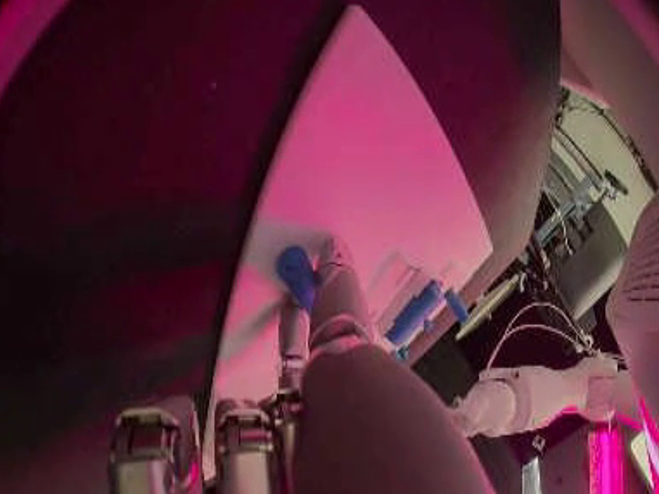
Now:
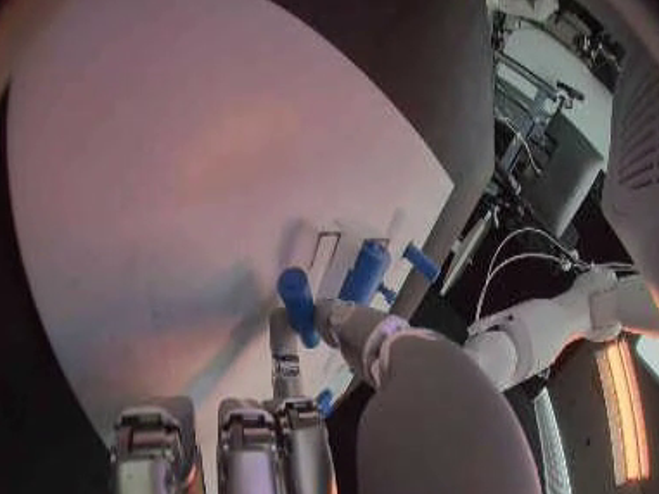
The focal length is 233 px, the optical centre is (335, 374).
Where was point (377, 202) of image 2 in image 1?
[441, 253]
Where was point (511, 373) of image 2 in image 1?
[507, 423]
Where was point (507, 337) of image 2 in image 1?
[511, 391]
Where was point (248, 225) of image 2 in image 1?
[375, 245]
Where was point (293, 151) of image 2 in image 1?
[413, 209]
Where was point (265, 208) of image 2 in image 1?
[386, 238]
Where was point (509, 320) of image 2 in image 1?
[515, 377]
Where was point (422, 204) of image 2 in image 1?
[468, 260]
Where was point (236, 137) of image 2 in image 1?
[393, 191]
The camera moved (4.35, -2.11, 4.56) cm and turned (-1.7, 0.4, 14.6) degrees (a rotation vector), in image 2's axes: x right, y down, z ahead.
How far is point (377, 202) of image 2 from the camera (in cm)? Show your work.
In image 1: (441, 253)
Lens distortion: too large to triangulate
Depth by eye ≈ 15.9 cm
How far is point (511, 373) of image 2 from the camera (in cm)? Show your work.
In image 1: (507, 423)
Lens distortion: too large to triangulate
Depth by eye ≈ 33.9 cm
